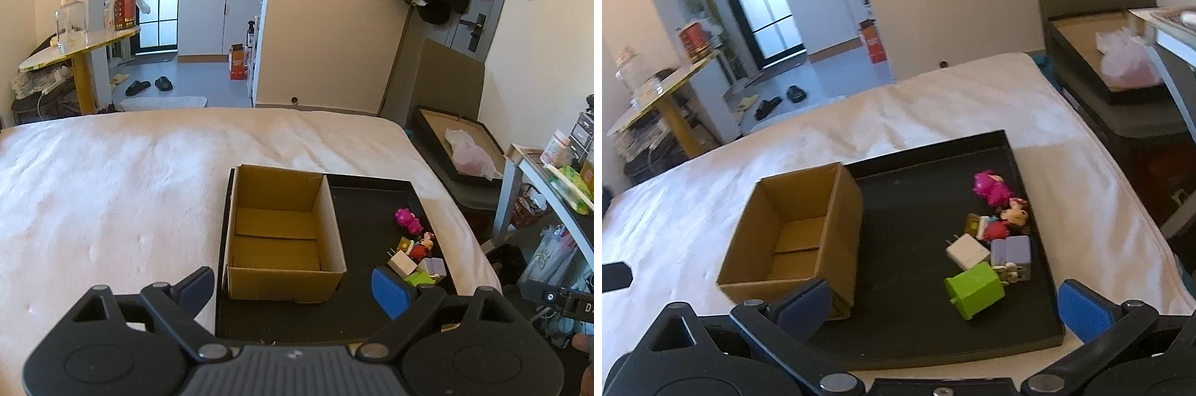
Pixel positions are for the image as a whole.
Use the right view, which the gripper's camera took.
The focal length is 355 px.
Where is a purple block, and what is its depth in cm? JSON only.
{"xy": [1011, 253], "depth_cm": 37.2}
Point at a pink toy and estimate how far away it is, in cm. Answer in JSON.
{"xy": [991, 188], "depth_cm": 46.4}
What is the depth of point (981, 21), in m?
1.60
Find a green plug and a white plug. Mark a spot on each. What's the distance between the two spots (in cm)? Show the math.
Green plug: pixel (974, 291), depth ≈ 34.6 cm
White plug: pixel (966, 252), depth ≈ 41.4 cm
Gap in the image plane ≈ 3.0 cm
Depth gap = 41.4 − 34.6 = 6.8 cm
Distance = √(gap in the image plane² + depth gap²) = √(3.0² + 6.8²) = 7.4 cm
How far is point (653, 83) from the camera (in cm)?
79.6
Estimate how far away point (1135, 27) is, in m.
0.37
